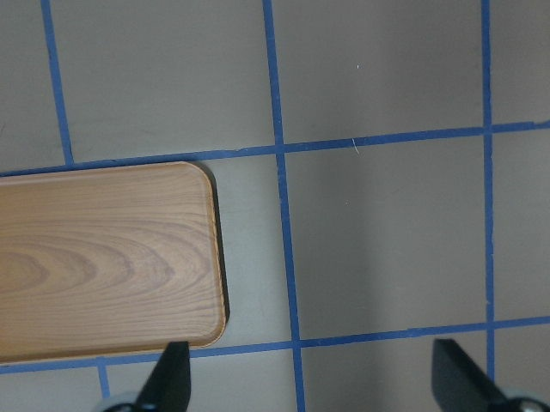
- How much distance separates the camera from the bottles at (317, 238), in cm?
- no bottles in this image
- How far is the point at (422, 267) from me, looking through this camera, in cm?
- 48.2 centimeters
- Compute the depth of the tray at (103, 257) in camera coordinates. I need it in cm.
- 47.3 centimeters
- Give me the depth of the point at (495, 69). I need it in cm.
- 45.2 centimeters
